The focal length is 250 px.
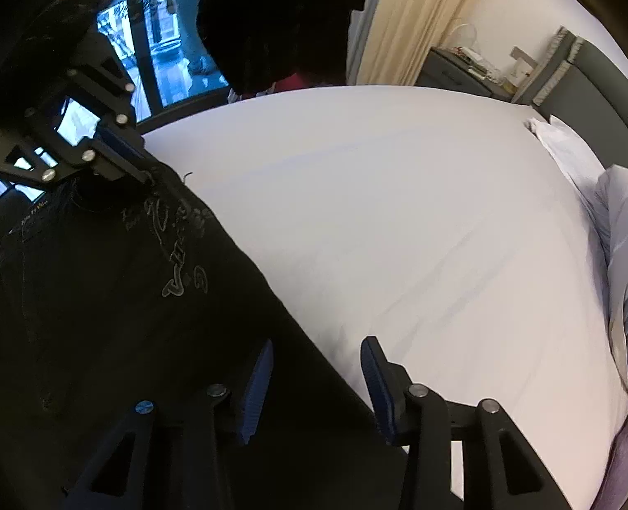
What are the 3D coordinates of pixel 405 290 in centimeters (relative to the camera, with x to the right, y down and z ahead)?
(7.6, 2.8, 19.9)

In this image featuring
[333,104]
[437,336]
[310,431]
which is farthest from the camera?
[333,104]

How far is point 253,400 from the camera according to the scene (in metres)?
0.075

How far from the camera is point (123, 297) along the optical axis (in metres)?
0.140

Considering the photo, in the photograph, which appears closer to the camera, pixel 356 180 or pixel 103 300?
pixel 103 300

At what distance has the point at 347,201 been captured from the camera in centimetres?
22.5

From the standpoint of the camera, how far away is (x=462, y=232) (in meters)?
0.231

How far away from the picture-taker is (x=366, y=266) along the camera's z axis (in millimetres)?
202

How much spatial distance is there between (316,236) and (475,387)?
19.9cm

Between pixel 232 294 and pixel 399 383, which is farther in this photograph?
pixel 232 294

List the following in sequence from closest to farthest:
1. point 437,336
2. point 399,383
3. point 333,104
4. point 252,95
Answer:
point 399,383 → point 437,336 → point 333,104 → point 252,95

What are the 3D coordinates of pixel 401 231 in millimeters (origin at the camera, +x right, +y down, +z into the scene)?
(79, -22, 220)

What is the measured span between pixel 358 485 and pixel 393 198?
242mm

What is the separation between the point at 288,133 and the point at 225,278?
173mm

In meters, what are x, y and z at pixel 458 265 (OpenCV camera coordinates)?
(0.139, 0.008, 0.215)

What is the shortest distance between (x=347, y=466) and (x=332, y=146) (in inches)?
11.08

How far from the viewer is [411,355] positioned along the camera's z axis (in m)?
0.178

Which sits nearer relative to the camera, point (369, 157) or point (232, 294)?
point (232, 294)

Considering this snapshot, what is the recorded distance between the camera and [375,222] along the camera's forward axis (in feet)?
0.722

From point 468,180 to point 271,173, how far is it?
23.8 cm

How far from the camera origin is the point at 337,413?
5.21 inches

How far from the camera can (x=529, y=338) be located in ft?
0.635

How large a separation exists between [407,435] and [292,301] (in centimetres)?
13.3
